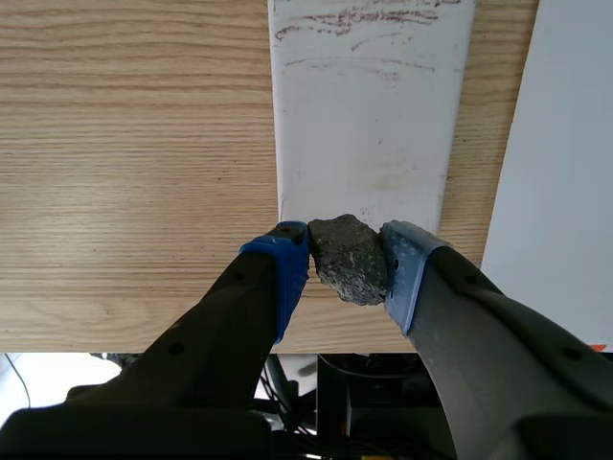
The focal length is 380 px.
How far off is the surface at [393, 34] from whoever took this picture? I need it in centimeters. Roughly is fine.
About 11 centimeters.

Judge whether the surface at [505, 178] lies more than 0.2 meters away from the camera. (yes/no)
No.

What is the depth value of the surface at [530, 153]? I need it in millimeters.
About 141 millimeters.

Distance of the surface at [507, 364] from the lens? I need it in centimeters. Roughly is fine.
About 8 centimeters.

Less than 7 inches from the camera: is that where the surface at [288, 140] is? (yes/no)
Yes.

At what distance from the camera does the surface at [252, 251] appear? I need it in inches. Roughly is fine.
About 4 inches.

